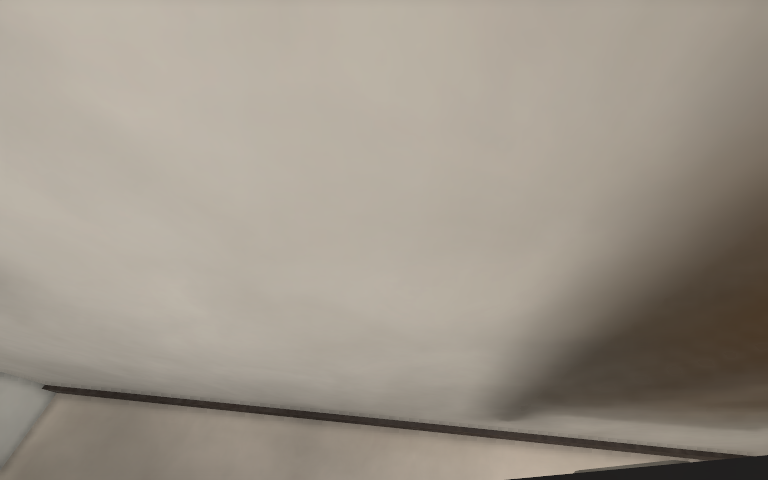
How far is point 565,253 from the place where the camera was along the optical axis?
1.187ft

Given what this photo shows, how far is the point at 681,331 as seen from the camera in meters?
0.481

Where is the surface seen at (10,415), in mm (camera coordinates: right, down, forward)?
(-1829, 859, 1443)

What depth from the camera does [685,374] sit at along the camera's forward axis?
2.029 feet

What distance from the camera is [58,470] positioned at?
4.584 feet

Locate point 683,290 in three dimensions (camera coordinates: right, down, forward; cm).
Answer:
(40.3, 6.8, 39.6)

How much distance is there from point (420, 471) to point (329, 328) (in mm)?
1128

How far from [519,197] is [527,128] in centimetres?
7.7

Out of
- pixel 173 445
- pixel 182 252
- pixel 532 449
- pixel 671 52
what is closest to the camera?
pixel 671 52

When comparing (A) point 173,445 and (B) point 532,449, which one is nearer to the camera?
(B) point 532,449

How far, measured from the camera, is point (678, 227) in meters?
0.312

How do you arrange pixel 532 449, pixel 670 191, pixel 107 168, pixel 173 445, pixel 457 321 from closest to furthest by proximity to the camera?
pixel 670 191
pixel 107 168
pixel 457 321
pixel 532 449
pixel 173 445

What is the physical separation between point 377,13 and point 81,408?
2.358 metres

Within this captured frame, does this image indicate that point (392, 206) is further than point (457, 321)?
No

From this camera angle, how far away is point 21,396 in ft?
4.860

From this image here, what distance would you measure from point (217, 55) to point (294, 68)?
59mm

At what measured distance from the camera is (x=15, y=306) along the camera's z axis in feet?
2.280

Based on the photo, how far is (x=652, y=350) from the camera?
21.49 inches

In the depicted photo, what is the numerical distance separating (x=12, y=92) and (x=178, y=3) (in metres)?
0.207

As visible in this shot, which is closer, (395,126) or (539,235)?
(395,126)

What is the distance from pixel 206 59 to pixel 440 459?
5.344ft

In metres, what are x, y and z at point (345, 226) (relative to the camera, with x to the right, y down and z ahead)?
(-0.047, -0.017, 0.363)

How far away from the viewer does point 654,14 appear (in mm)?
183
